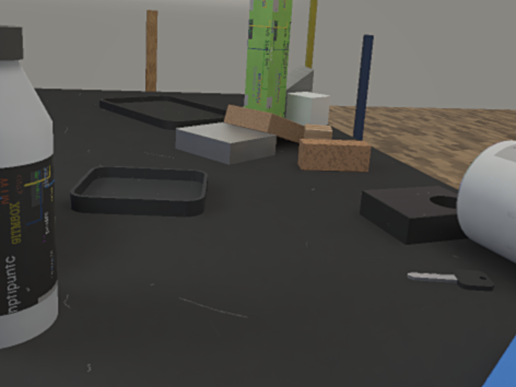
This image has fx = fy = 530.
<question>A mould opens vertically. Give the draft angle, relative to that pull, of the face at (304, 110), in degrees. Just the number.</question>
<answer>0</answer>
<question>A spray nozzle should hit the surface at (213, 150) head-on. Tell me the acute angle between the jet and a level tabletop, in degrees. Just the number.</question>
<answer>0</answer>
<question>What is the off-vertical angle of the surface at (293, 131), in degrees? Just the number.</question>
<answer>0</answer>
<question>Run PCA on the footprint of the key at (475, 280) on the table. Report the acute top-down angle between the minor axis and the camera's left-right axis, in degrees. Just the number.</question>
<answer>90</answer>
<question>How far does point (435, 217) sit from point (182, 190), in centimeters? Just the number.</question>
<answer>19.8</answer>
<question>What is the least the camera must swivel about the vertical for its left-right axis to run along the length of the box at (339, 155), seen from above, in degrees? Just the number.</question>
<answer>6</answer>
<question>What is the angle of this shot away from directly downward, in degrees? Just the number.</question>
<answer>72</answer>
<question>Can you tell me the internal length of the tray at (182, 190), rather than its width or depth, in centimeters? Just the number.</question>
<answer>9.3</answer>
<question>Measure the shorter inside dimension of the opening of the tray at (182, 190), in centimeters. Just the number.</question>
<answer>7.9</answer>
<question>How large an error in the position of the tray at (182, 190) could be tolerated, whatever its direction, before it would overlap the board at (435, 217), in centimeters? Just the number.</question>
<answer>12.0</answer>
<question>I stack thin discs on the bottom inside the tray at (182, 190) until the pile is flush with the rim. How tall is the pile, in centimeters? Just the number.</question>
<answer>1.0</answer>
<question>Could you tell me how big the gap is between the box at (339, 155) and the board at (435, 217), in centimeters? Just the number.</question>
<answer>10.8</answer>
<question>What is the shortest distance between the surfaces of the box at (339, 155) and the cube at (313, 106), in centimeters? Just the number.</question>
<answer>20.4</answer>
